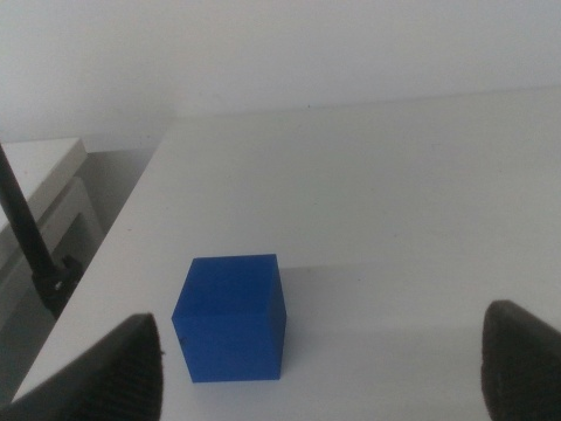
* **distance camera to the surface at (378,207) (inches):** 16.3
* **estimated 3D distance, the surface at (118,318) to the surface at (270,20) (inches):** 14.0
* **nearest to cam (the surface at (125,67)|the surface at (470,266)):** surface at (470,266)
